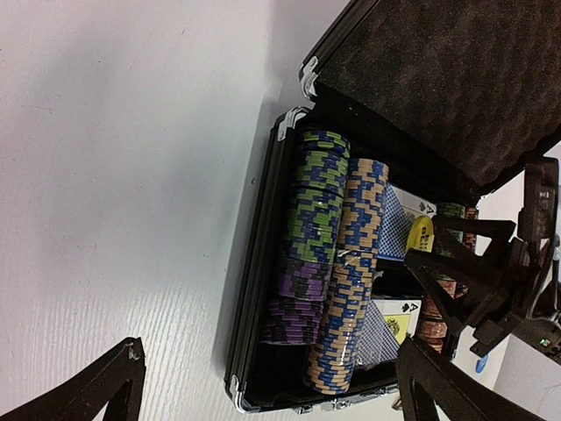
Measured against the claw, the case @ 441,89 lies right.
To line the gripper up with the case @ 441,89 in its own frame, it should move 13.5 centimetres right and 8.6 centimetres up.
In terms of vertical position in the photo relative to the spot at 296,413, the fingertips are further up.
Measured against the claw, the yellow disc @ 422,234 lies right.
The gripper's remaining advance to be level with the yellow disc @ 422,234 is 13.7 centimetres.
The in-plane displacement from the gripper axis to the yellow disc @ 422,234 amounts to 12.7 centimetres right and 3.3 centimetres down.
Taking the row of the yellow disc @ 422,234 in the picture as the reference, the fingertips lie below it.
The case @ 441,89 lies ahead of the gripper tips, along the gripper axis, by 16.0 centimetres.
